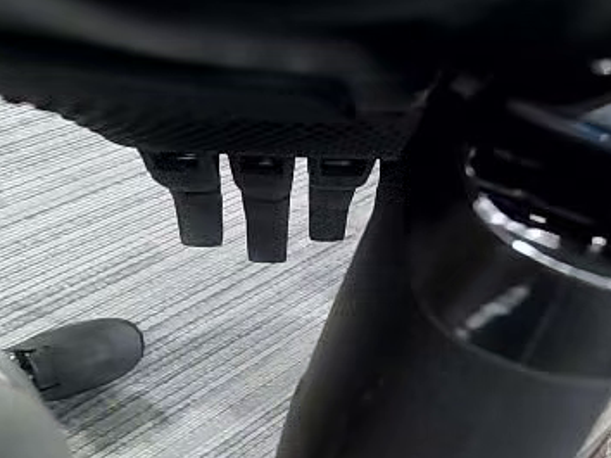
**In three-dimensional space, how far apart are pixel x=447, y=389 and pixel x=529, y=415? I need it in m. Round it. Number only.**
0.01

**How far into the scene is pixel x=447, y=389, counting from the camera? I need it in m. Round it. Number only.**
0.06

**How long would a straight line from pixel x=118, y=450 to pixel x=85, y=178 be? I need it in m. Round it. Number only.**
0.29

**I'd like to know the distance between pixel x=546, y=400 and pixel x=287, y=446. I need it in m. Round it. Number only.**
0.04

**Which of pixel x=71, y=118 and pixel x=85, y=178 is at the front, depth-wise?**
pixel x=71, y=118

**What's the z-distance of pixel x=118, y=450 from the camera? I need it in m. Round it. Number only.**
0.54

**Find the distance between pixel x=546, y=400 and the camera. I need it in m. Round it. Number only.**
0.06

**I'd like to know which is nearer the camera: pixel x=287, y=446 or pixel x=529, y=415.**
pixel x=529, y=415

